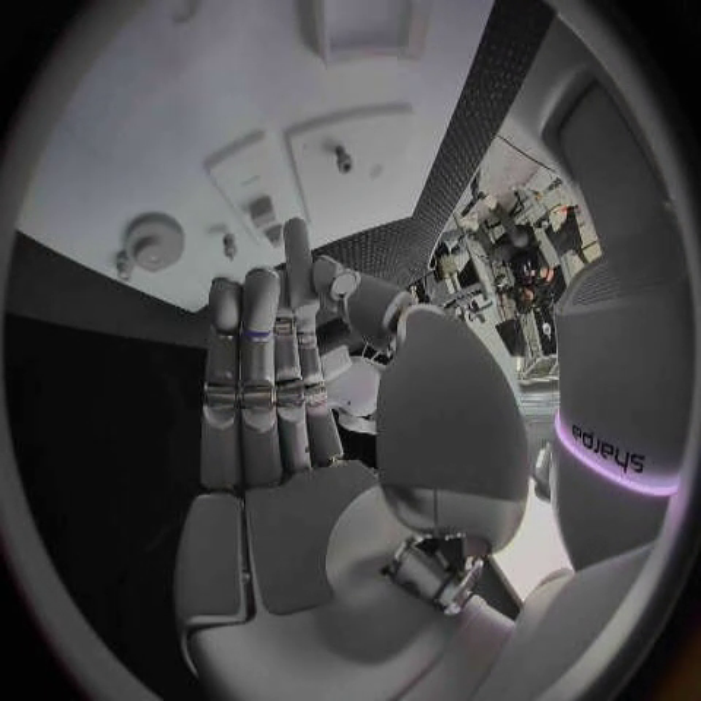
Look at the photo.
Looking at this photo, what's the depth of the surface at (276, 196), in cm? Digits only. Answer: 17.1
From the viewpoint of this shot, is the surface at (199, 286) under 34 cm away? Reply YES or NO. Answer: YES
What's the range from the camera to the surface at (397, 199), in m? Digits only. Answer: 0.237
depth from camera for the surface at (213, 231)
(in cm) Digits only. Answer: 17.0
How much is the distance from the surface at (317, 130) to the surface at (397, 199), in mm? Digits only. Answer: 150
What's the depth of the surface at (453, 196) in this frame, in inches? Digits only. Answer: 10.3
